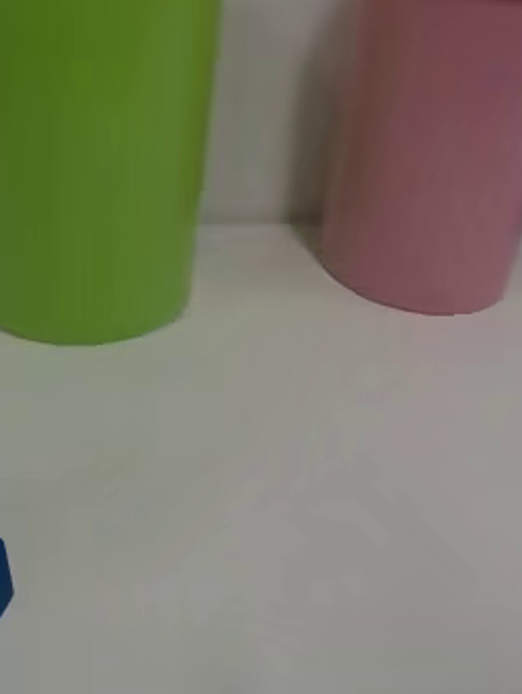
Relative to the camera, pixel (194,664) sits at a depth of 31 centimeters.
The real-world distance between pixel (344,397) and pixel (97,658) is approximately 22 centimeters.
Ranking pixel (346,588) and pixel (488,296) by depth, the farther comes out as pixel (488,296).
